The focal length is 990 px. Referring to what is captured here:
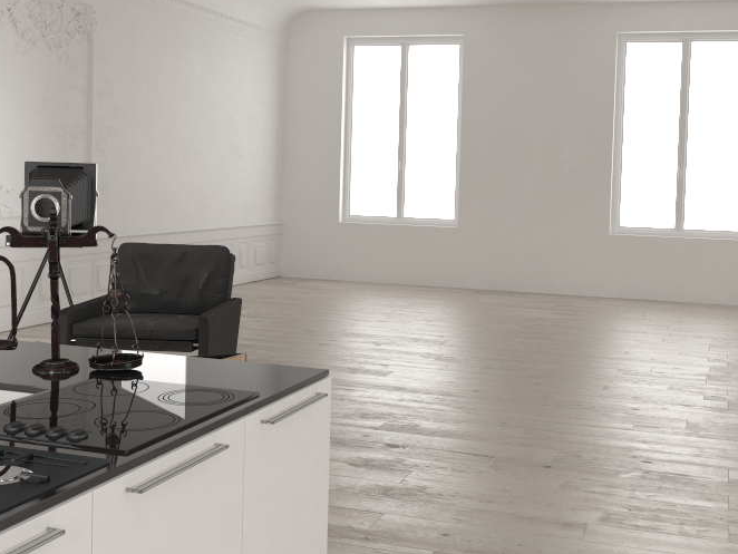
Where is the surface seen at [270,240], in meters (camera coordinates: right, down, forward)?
(-1.39, -0.53, 14.01)

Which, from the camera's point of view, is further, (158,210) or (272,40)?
(272,40)

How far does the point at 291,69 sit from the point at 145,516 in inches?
490

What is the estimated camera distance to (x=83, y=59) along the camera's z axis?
9.78m

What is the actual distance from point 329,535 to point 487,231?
31.0 feet

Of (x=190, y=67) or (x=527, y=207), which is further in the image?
(x=527, y=207)

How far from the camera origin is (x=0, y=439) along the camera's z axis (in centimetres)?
223

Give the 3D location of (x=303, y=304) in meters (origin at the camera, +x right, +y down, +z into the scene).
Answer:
(-0.74, 0.31, 11.33)

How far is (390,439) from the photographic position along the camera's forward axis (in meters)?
5.65

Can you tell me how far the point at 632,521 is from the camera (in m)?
4.37

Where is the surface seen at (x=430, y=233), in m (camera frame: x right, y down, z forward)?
(0.86, -0.60, 13.56)

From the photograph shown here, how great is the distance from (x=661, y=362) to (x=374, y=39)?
24.0 ft

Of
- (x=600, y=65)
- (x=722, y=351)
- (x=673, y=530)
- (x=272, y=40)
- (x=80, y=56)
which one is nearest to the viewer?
(x=673, y=530)

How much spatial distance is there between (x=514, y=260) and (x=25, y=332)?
21.6 ft

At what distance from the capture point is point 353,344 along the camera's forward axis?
8.74 metres

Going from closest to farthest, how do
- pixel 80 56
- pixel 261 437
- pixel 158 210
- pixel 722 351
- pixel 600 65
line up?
pixel 261 437
pixel 722 351
pixel 80 56
pixel 158 210
pixel 600 65

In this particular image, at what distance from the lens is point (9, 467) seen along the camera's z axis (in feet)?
6.57

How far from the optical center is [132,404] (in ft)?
8.39

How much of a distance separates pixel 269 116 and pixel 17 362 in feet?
35.8

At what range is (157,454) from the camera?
219cm

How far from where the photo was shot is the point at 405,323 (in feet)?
33.0

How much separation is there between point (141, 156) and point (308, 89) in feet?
12.5

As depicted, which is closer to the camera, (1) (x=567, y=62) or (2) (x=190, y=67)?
(2) (x=190, y=67)
